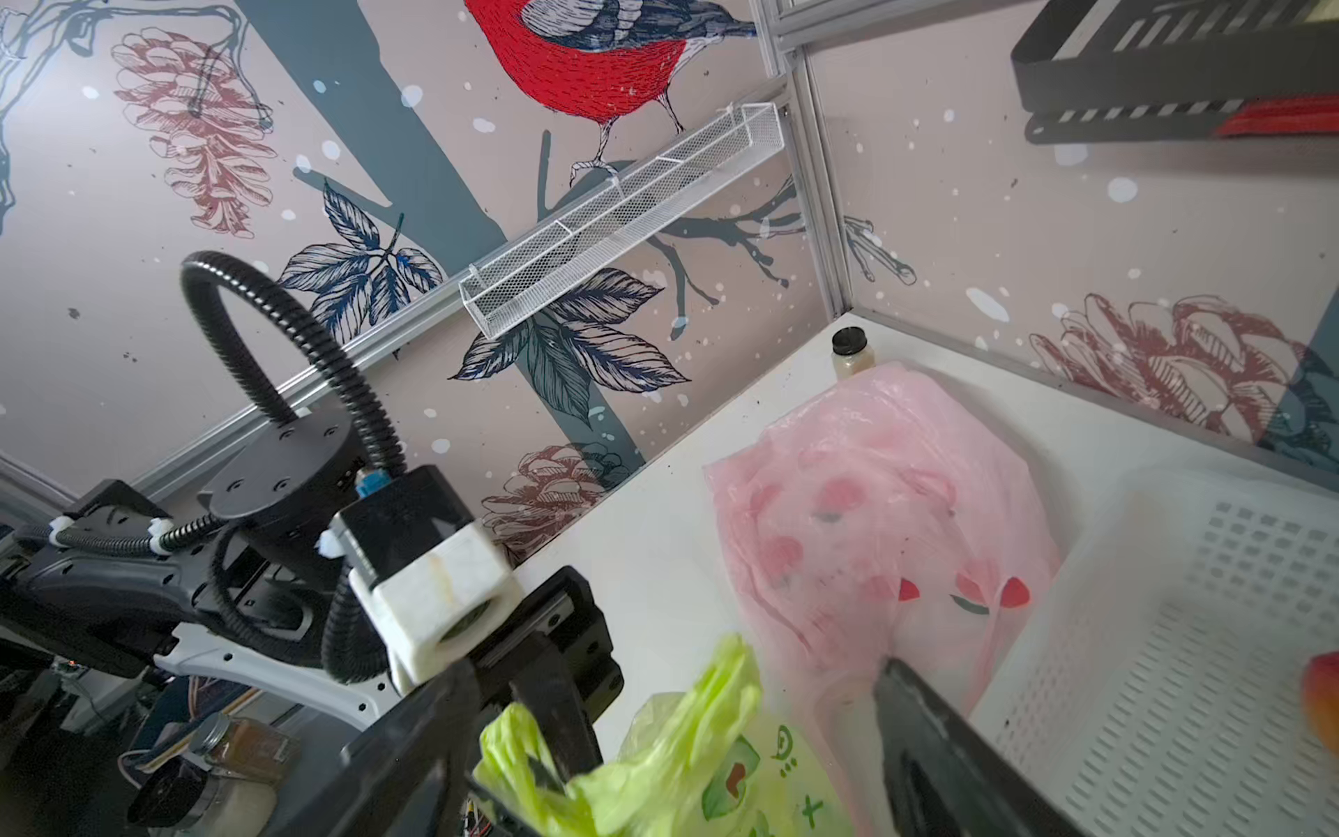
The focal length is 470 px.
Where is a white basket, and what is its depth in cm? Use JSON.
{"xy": [551, 259], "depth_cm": 60.9}
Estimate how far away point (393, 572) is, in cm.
12.6
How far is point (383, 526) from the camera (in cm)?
13.2
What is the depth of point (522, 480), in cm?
76.8
